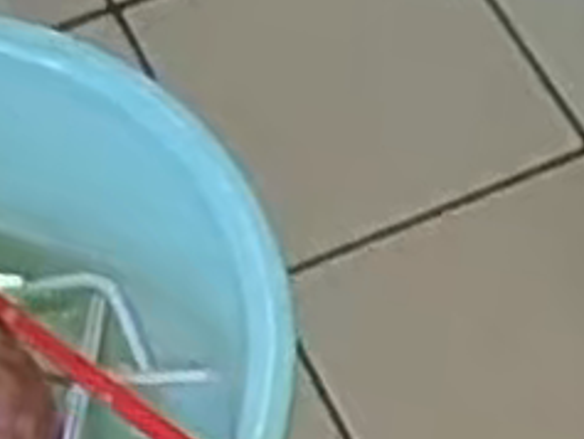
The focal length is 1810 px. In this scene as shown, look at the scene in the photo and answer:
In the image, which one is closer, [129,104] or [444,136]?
[129,104]

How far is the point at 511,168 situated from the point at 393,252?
15.6cm

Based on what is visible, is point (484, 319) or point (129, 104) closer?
point (129, 104)

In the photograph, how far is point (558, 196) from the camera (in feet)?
5.231

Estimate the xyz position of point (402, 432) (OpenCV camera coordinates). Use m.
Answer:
(0.090, 0.174, 1.491)

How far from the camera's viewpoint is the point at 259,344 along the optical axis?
0.528 meters

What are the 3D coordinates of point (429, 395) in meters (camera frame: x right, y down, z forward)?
(0.114, 0.146, 1.514)

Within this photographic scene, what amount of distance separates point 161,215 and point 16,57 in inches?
2.62

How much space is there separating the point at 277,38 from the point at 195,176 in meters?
1.126

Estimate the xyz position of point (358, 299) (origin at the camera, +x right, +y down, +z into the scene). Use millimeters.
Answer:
(56, 68, 1551)

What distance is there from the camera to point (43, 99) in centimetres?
56.7

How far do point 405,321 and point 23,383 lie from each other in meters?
1.016

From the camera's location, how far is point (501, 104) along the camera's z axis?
64.82 inches

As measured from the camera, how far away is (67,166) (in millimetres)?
579

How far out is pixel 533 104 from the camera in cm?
163.6

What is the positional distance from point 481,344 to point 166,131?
3.353 ft

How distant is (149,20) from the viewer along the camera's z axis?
1654 millimetres

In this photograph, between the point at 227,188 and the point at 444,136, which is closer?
the point at 227,188

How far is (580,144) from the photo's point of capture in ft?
5.315

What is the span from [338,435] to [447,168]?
30.0cm

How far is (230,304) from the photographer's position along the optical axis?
55.0 cm
